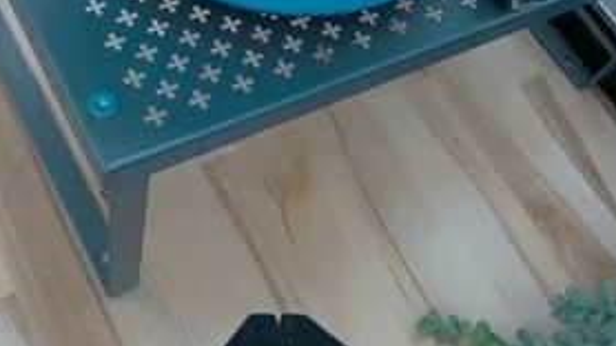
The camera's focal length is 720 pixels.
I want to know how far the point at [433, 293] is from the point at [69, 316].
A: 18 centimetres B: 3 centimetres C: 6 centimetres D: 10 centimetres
A
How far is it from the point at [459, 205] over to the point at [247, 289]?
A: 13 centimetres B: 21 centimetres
A
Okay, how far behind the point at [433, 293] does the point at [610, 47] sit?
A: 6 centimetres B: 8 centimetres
B
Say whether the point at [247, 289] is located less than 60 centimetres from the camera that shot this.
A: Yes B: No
A
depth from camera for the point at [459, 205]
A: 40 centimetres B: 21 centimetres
A
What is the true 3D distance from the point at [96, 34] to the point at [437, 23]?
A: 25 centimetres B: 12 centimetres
B
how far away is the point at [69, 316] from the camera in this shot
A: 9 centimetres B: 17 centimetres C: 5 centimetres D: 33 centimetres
D
